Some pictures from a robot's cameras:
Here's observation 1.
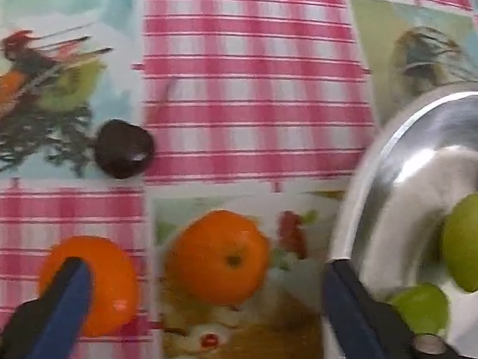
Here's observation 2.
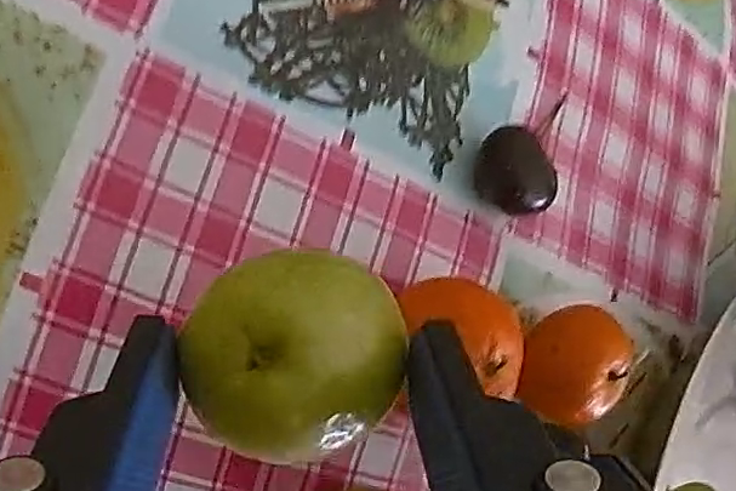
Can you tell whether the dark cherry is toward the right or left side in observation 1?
left
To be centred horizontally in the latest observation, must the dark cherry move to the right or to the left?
left
